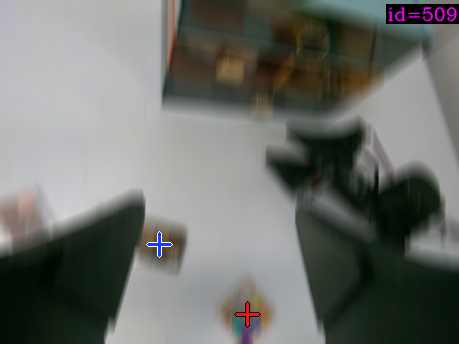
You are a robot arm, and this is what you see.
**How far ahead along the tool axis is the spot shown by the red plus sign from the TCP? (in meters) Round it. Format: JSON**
{"value_m": 0.02}

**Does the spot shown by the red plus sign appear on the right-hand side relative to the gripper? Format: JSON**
{"value": true}

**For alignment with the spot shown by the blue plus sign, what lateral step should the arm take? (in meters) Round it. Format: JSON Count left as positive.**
{"left_m": 0.09}

